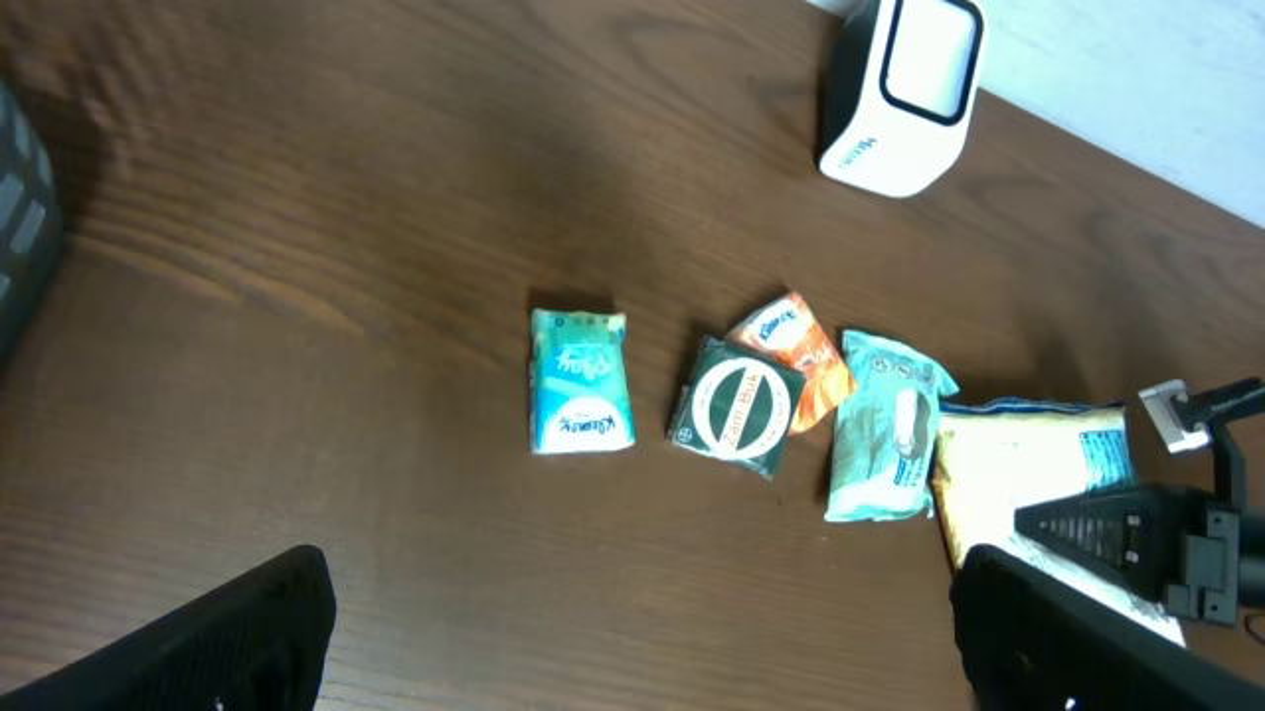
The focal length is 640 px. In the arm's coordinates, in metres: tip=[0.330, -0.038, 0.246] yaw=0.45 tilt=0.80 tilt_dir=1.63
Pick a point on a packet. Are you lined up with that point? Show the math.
Packet: pixel (582, 405)
Where the gripper would land if it went straight down: (450, 546)
Gap right in the picture ≈ 0.056 m
Gap up in the picture ≈ 0.071 m
Picture right, in the arm's axes = (cos(yaw), sin(yaw)) = (cos(0.45), sin(0.45)) = (0.900, 0.435)
Picture up, in the arm's axes = (-sin(yaw), cos(yaw)) = (-0.435, 0.900)
Move = gap right · picture right + gap up · picture up = 0.056 · (0.900, 0.435) + 0.071 · (-0.435, 0.900) = (0.020, 0.088) m
New position = tip + move = (0.330, -0.038) + (0.020, 0.088) = (0.350, 0.050) m
Length of the move = √(0.020² + 0.088²) = 0.090 m
Lined up (within 0.02 m)? 0.090 ≥ 0.02, so no
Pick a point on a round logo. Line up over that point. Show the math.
Round logo: pixel (726, 443)
Where the gripper would land if it went straight down: (450, 546)
Gap right in the picture ≈ 0.141 m
Gap up in the picture ≈ 0.056 m
Picture right, in the arm's axes = (cos(yaw), sin(yaw)) = (cos(0.45), sin(0.45)) = (0.900, 0.435)
Picture up, in the arm's axes = (-sin(yaw), cos(yaw)) = (-0.435, 0.900)
Move = gap right · picture right + gap up · picture up = 0.141 · (0.900, 0.435) + 0.056 · (-0.435, 0.900) = (0.103, 0.112) m
New position = tip + move = (0.330, -0.038) + (0.103, 0.112) = (0.433, 0.074) m
Length of the move = √(0.103² + 0.112²) = 0.152 m
Lined up already (within 0.02 m)? 0.152 ≥ 0.02, so no
